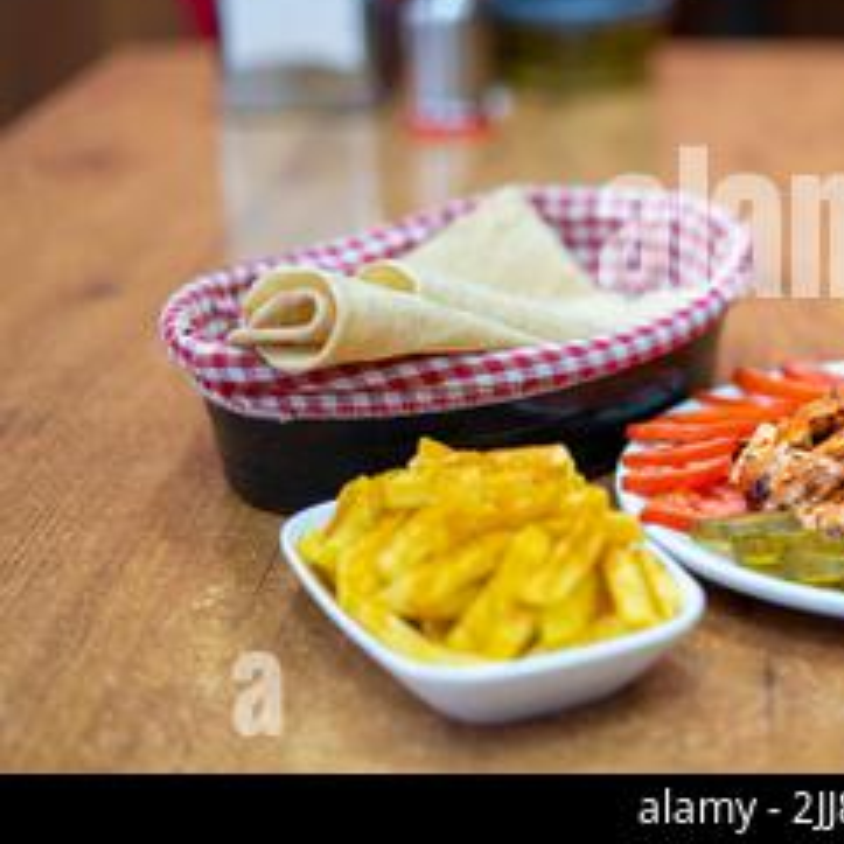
The actual distance between the red checkered cloth at pixel (488, 376) and the white ceramic bowl at pixel (506, 677) is close to 0.2 meters.
The rolled lavash bread at pixel (439, 295) and the french fries at pixel (488, 558) are 0.2 meters apart.
The physical length of the rolled lavash bread at pixel (439, 295) comes to roughly 0.2 meters.
Between the red checkered cloth and the french fries, the physically larger object is the red checkered cloth.
